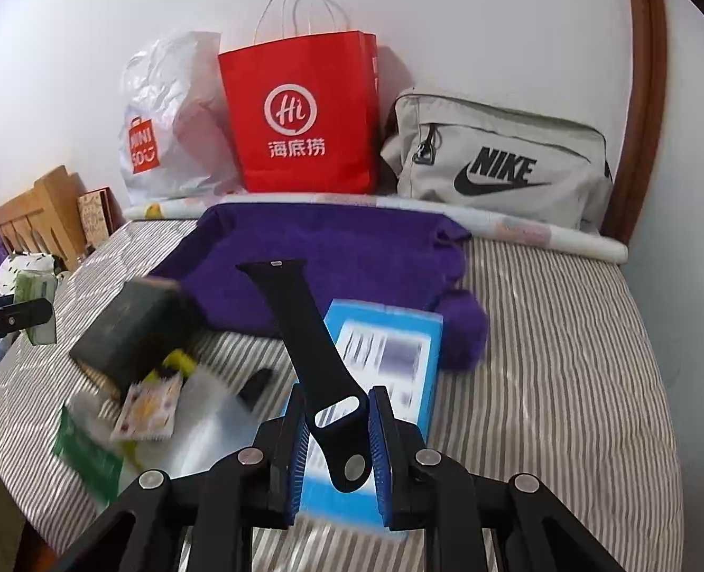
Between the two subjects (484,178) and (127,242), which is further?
(127,242)

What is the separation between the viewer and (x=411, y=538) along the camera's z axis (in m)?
0.163

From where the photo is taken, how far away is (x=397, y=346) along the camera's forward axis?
21.7 centimetres

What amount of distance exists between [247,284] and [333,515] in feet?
0.917

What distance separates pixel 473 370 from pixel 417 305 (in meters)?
0.085

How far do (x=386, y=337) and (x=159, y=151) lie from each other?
1.615 feet

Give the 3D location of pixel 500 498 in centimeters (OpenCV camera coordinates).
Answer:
(3.7, 5.1, 6.1)

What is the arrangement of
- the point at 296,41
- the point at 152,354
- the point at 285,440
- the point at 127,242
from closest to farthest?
the point at 285,440 < the point at 152,354 < the point at 296,41 < the point at 127,242

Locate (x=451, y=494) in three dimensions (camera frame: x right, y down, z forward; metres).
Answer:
(0.023, 0.046, 0.059)

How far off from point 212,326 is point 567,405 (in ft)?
1.149

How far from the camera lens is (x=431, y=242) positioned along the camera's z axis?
381 millimetres

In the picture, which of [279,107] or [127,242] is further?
[127,242]

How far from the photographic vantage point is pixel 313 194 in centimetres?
45.8

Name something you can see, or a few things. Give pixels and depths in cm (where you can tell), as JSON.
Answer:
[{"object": "crinkled clear plastic bag", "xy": [206, 428]}, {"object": "dark olive rectangular tin", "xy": [132, 330], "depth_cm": 23.6}, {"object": "black rubber watch strap", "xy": [304, 343], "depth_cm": 11.7}, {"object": "small fruit-printed sachet", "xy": [148, 407], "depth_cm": 19.8}, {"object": "white label", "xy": [386, 354], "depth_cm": 21.1}]

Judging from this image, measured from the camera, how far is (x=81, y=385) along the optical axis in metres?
0.257

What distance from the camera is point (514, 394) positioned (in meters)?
0.244

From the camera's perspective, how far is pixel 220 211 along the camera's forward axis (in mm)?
451

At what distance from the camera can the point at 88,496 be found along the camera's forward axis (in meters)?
0.134
